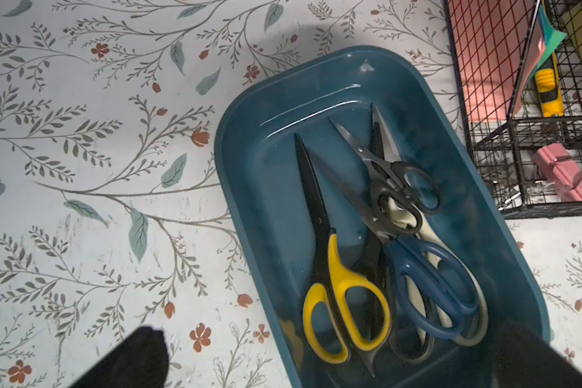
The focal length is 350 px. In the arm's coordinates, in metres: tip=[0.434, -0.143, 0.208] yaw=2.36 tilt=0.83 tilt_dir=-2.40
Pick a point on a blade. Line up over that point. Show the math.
Blade: at (307, 176)
Where the gripper would land: (313, 304)
Gap right in the image ≈ -0.006 m
Gap up in the image ≈ 0.094 m
Image right, in the arm's axes = (cos(yaw), sin(yaw)) = (cos(2.36), sin(2.36)) = (-0.710, 0.704)
Image up, in the arm's axes = (-sin(yaw), cos(yaw)) = (-0.704, -0.710)
Move = gap right · image right + gap up · image up = -0.006 · (-0.710, 0.704) + 0.094 · (-0.704, -0.710) = (-0.062, -0.071) m
New position = tip + move = (0.434, -0.143) + (-0.062, -0.071) = (0.372, -0.214) m
Distance to move = √((-0.062)² + (-0.071)²) = 0.094 m
Lined up before the move (within 0.02 m)? 0.094 ≥ 0.02, so no
